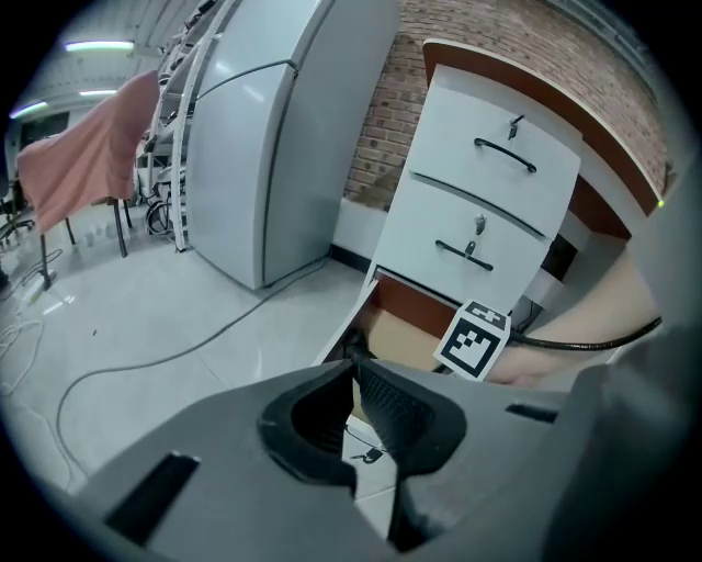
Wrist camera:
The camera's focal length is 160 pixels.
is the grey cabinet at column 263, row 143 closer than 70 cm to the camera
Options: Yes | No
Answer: Yes
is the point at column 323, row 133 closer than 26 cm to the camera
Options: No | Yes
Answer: No
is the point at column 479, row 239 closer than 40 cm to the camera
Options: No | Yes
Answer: Yes
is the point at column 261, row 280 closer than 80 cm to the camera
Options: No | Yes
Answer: Yes
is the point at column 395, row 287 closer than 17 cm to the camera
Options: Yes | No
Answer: No
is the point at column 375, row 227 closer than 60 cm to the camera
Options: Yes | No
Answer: No
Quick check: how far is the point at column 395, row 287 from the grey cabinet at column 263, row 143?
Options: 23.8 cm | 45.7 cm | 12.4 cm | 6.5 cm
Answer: 45.7 cm
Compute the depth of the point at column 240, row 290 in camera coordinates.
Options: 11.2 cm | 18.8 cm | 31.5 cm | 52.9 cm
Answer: 52.9 cm
